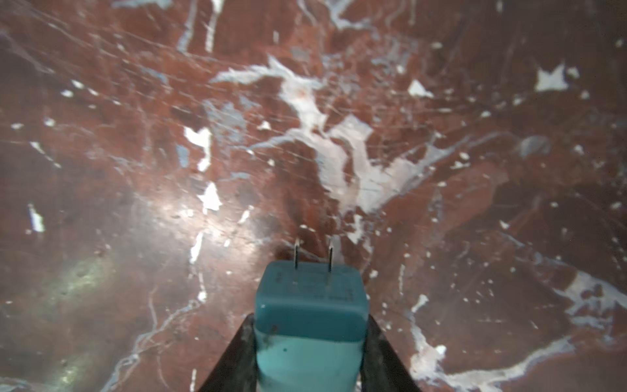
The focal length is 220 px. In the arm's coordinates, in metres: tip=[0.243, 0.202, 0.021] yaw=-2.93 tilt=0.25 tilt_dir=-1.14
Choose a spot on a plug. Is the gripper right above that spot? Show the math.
Plug: pixel (310, 299)
Going straight down, the gripper lands at: (302, 323)
Gap right in the image ~ 0.003 m
Gap up in the image ~ 0.020 m
Image right, in the arm's axes = (cos(yaw), sin(yaw)) = (cos(-2.93), sin(-2.93)) = (-0.978, -0.210)
Image up, in the arm's axes = (-sin(yaw), cos(yaw)) = (0.210, -0.978)
Move = gap right * image right + gap up * image up = 0.003 * (-0.978, -0.210) + 0.020 * (0.210, -0.978) = (0.001, -0.020) m
Goal = tip + move = (0.243, 0.202) + (0.001, -0.020) = (0.244, 0.182) m
Distance to move = sqrt(0.001**2 + (-0.020)**2) = 0.02002 m
Lined up (within 0.02 m)? 0.02002 >= 0.02, so no
